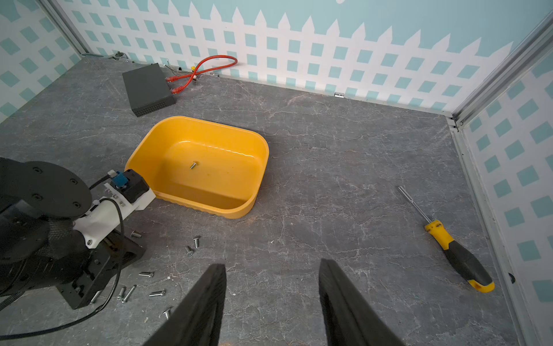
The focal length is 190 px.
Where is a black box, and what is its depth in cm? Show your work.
Pixel: (148, 91)
Endpoints: (128, 95), (166, 82)
Apparent size = sqrt((166 - 128)^2 + (95 - 82)^2) = 40 px
True size: about 10.2 cm
Distance from the camera = focal length * true size / apparent size = 190 * 10.2 / 40 = 48.4 cm
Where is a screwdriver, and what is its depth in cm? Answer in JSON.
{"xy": [465, 263], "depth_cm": 30.9}
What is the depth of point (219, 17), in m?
0.51
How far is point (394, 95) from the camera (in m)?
0.57
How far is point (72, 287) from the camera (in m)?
0.23
